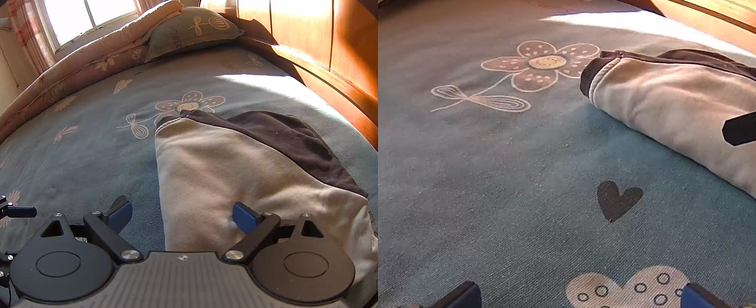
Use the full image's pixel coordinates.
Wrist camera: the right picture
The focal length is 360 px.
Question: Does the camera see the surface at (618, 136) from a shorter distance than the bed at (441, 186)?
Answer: No

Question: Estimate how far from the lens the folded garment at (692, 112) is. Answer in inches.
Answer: Around 11.6 in

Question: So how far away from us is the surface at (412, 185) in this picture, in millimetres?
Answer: Around 277 mm

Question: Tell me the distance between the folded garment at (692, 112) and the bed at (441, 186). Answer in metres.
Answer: Around 0.220 m

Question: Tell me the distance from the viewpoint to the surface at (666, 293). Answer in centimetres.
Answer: Around 21.3 cm

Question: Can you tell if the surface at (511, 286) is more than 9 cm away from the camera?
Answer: Yes

